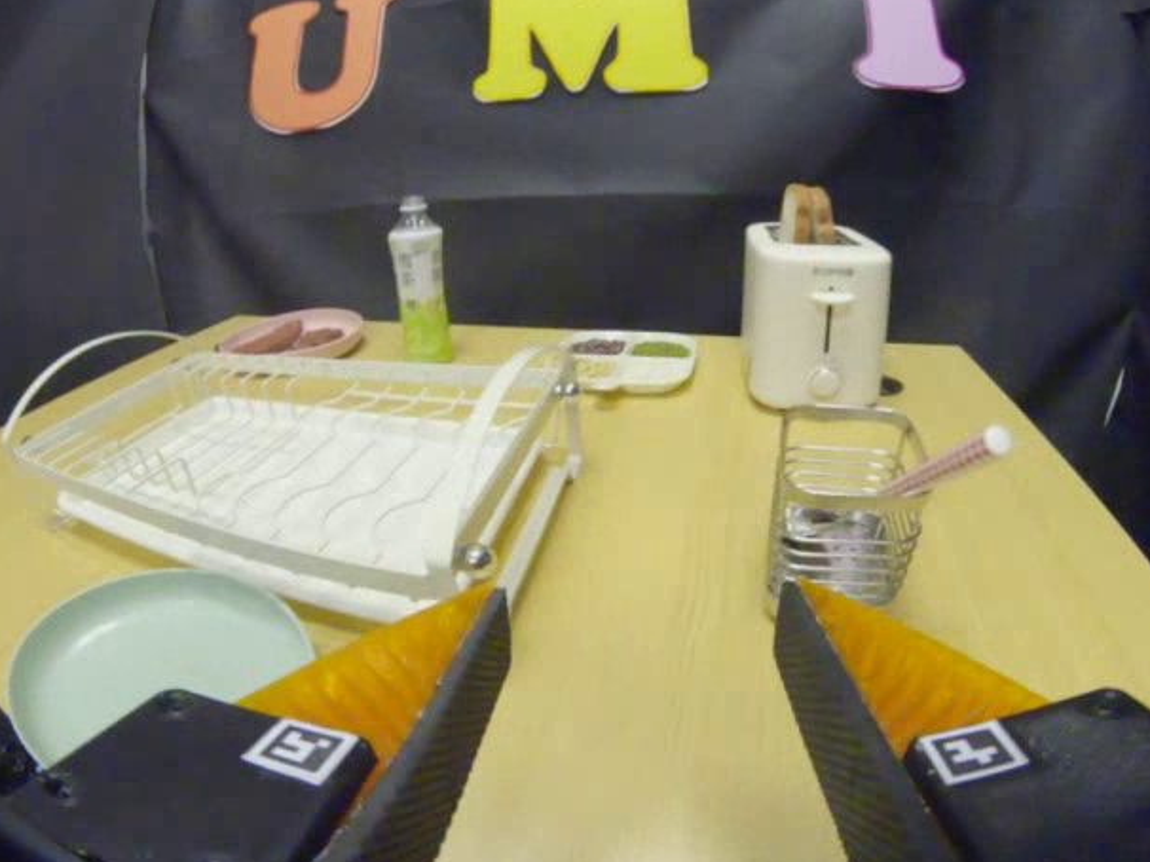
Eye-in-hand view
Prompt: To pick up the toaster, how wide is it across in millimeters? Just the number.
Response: 127

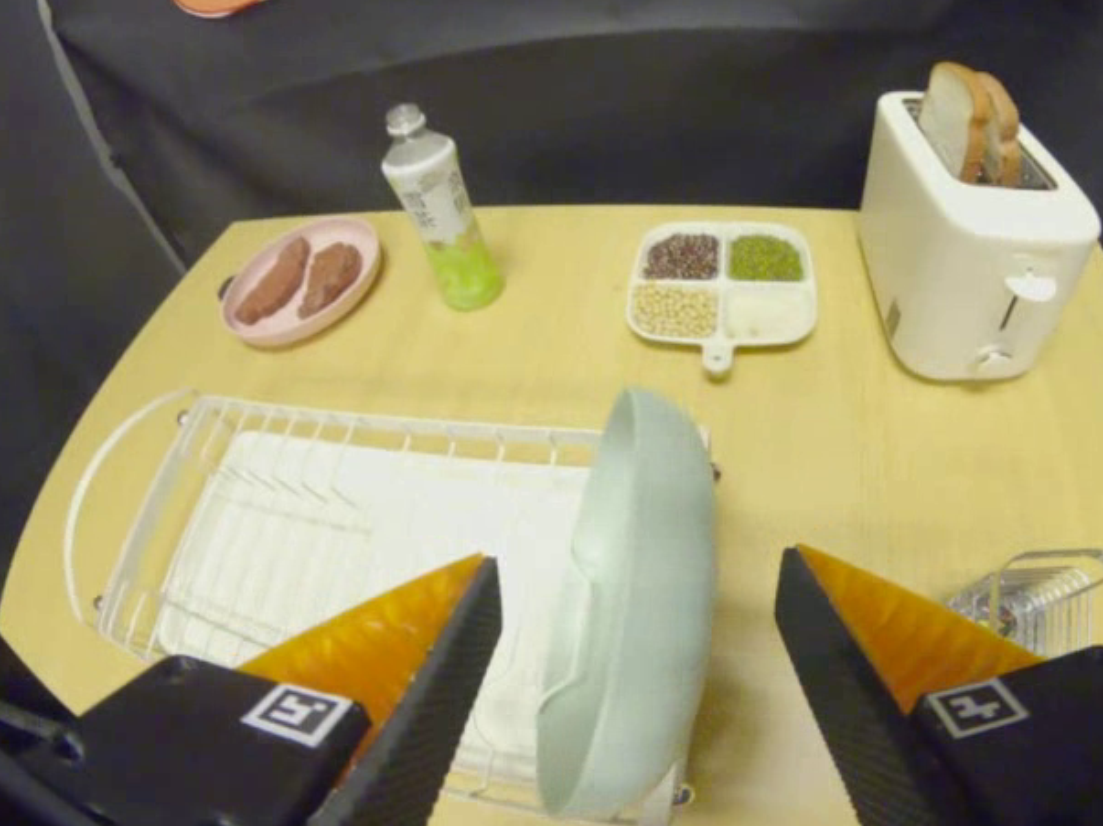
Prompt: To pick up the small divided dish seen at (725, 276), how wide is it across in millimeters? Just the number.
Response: 163

